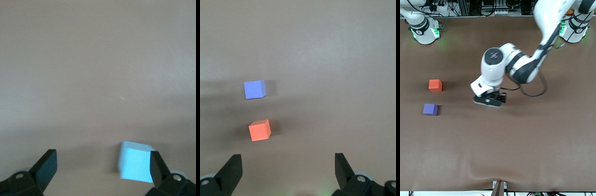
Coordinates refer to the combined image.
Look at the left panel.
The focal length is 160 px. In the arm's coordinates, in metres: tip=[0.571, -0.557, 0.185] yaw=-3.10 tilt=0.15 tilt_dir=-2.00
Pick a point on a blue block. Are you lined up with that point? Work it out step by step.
Blue block: pixel (134, 165)
Where the gripper would land: (103, 131)
Error right in the image ≈ 0.057 m
Error up in the image ≈ -0.056 m
Image right, in the arm's axes = (cos(yaw), sin(yaw)) = (cos(-3.10), sin(-3.10)) = (-0.999, -0.042)
Image up, in the arm's axes = (-sin(yaw), cos(yaw)) = (0.042, -0.999)
Move = error right × image right + error up × image up = 0.057 × (-0.999, -0.042) + (-0.056) × (0.042, -0.999) = (-0.059, 0.054) m
New position = tip + move = (0.571, -0.557) + (-0.059, 0.054) = (0.512, -0.503) m
Length of the move = √((-0.059)² + 0.054²) = 0.080 m
Lined up (within 0.02 m)? 0.080 ≥ 0.02, so no
